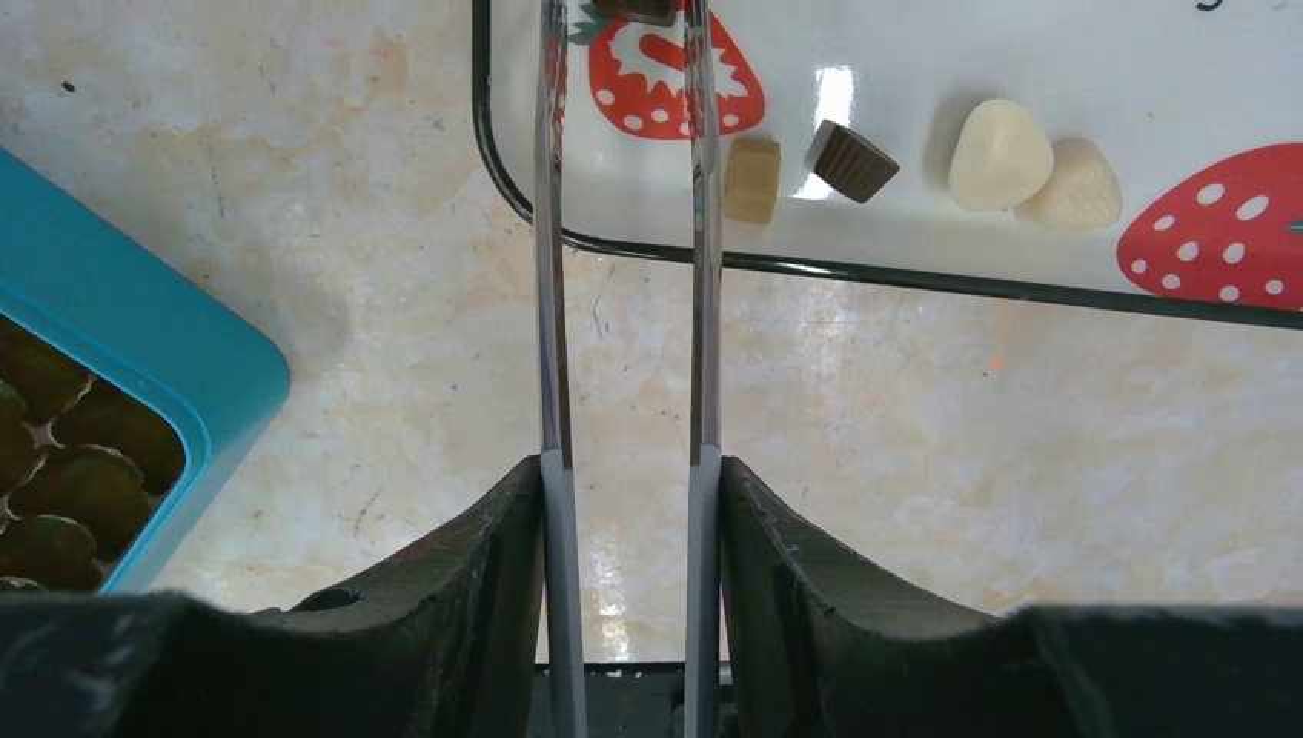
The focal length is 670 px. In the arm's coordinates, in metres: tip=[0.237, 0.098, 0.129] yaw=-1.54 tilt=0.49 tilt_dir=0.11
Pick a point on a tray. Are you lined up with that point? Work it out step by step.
Tray: pixel (922, 274)
Where the gripper would land: (652, 315)
Error right in the picture ≈ 0.095 m
Error up in the picture ≈ 0.022 m
Picture right, in the arm's axes = (cos(yaw), sin(yaw)) = (cos(-1.54), sin(-1.54)) = (0.031, -1.000)
Picture up, in the arm's axes = (-sin(yaw), cos(yaw)) = (1.000, 0.031)
Move = error right * picture right + error up * picture up = 0.095 * (0.031, -1.000) + 0.022 * (1.000, 0.031) = (0.025, -0.094) m
Target = tip + move = (0.237, 0.098) + (0.025, -0.094) = (0.262, 0.004) m
Length of the move = sqrt(0.025^2 + (-0.094)^2) = 0.097 m
Lined up (within 0.02 m)? 0.097 >= 0.02, so no
